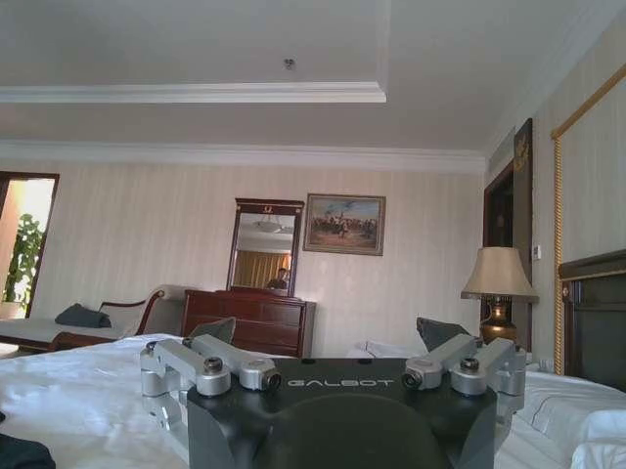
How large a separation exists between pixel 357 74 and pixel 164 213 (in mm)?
2464

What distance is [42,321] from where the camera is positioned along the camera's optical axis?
11.983 feet

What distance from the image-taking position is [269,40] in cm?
251.5

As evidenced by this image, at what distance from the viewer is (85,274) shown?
4092 millimetres

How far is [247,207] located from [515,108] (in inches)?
97.25

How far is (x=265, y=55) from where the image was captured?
8.769 feet

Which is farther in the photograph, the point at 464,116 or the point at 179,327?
the point at 179,327

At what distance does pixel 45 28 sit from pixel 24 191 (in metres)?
2.82

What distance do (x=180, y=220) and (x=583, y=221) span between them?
3470mm

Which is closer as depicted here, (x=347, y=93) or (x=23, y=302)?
(x=347, y=93)

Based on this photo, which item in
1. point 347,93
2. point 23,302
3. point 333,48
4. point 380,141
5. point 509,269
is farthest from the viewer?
point 23,302

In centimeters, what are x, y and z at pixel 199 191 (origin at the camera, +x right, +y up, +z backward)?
(-115.7, 48.1, -405.3)

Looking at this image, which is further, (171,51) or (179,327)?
(179,327)

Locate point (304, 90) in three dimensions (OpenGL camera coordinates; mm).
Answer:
(-31, 1143, -2992)

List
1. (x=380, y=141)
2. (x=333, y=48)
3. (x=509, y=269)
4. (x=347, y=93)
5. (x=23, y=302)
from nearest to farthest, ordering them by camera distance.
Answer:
(x=509, y=269) < (x=333, y=48) < (x=347, y=93) < (x=380, y=141) < (x=23, y=302)

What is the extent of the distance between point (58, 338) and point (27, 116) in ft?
9.27

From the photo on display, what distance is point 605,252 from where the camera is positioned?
154.9 cm

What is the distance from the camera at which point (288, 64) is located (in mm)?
2742

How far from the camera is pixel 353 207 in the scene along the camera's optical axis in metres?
3.72

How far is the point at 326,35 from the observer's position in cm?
241.1

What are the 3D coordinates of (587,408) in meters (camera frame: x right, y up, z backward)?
(0.721, -0.448, -0.984)

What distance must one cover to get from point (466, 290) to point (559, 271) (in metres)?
0.58

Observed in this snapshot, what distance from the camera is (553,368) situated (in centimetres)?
193.0
